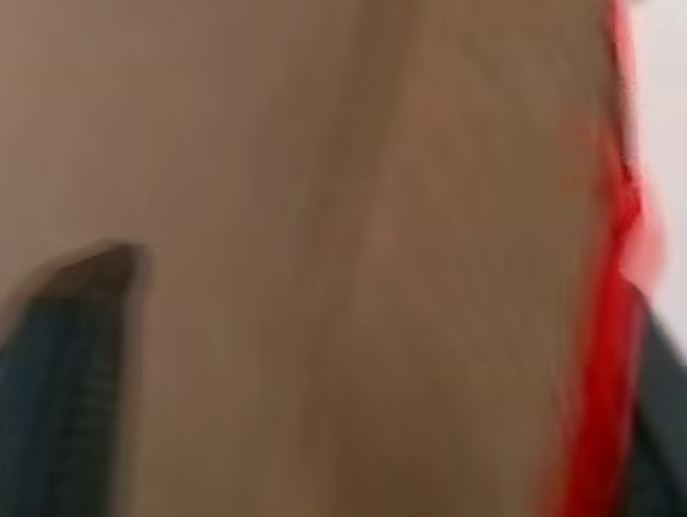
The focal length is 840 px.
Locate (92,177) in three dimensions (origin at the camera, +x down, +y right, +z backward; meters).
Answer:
(-0.014, -0.044, -0.143)

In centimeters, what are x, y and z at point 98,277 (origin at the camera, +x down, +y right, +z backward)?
(0.2, -2.5, -8.5)

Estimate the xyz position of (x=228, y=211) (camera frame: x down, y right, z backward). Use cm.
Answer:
(-0.8, -1.9, -14.0)

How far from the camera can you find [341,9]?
0.151 metres

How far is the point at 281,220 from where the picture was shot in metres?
0.139

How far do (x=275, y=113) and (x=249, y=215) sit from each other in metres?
0.020

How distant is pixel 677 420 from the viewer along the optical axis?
0.224ft

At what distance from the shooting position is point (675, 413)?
6.8cm

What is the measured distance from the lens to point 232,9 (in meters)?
0.153

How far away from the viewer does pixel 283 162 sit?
143 millimetres

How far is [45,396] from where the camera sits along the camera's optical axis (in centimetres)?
6.7

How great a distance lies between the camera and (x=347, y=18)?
0.151 meters

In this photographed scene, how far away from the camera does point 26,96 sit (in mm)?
149
